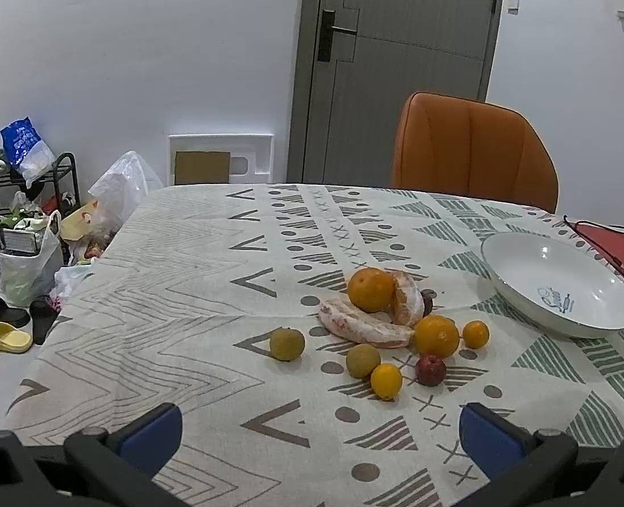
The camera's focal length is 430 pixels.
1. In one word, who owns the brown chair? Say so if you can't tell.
Unknown
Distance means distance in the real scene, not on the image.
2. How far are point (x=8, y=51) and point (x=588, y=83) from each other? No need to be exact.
8 ft
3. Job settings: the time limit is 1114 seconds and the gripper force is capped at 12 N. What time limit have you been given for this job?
1114 seconds
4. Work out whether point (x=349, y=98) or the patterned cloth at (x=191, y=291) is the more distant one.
Point (x=349, y=98)
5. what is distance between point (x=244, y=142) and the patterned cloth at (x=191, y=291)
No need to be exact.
5 ft
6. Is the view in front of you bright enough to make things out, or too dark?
Bright enough, evenly lit
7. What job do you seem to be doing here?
Probably picking up fruit from the table
